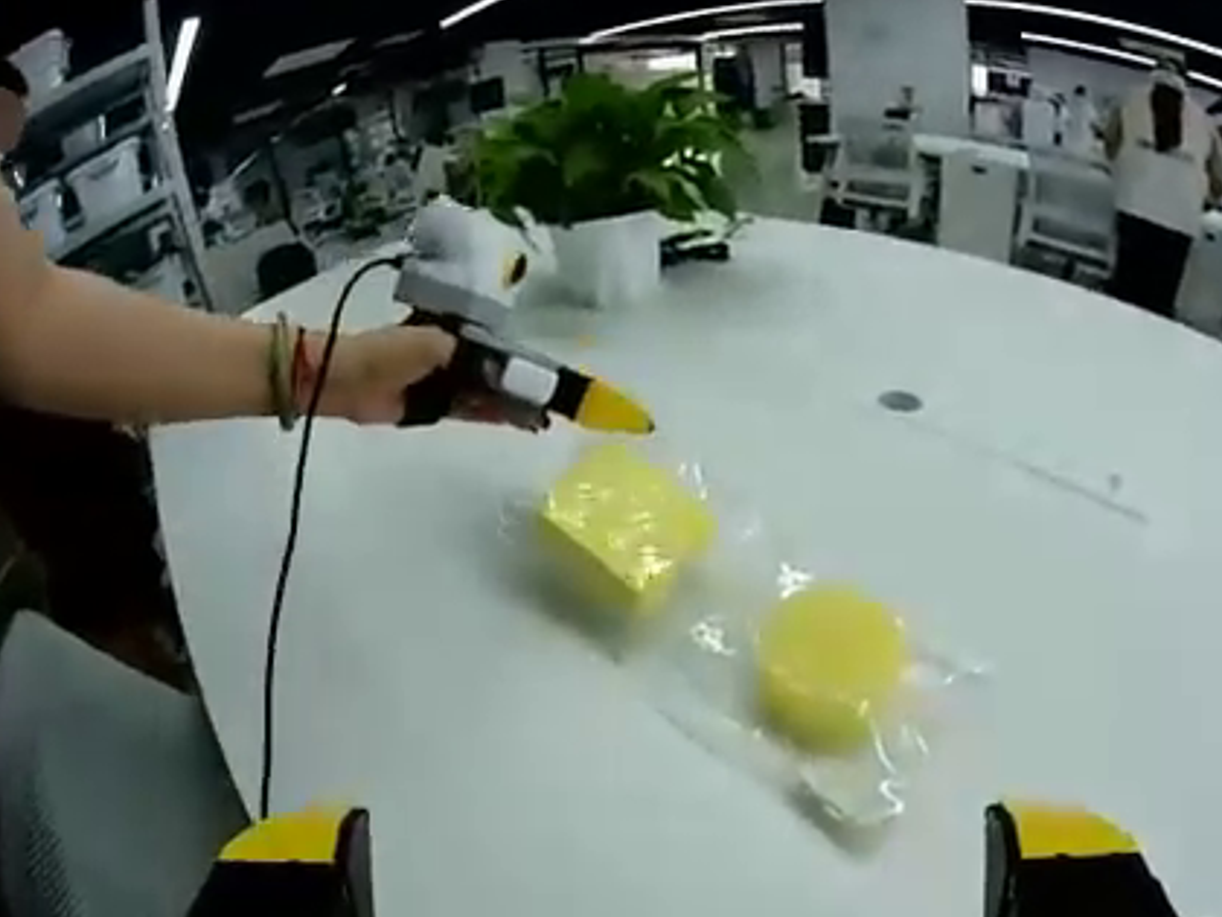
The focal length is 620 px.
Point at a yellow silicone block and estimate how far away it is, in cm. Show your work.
Location: (830, 644)
Edge pixels: (789, 739), (861, 596)
Span in pixels = √((861 − 789)² + (739 − 596)²) = 160 px
True span ≈ 8.4 cm
Distance = focal length × true span / span in pixels = 620 × 8.4 / 160 = 32.5 cm
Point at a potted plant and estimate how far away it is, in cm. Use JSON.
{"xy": [603, 161], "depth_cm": 62.8}
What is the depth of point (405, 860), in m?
0.266
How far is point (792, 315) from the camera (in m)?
0.717
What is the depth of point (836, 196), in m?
2.969
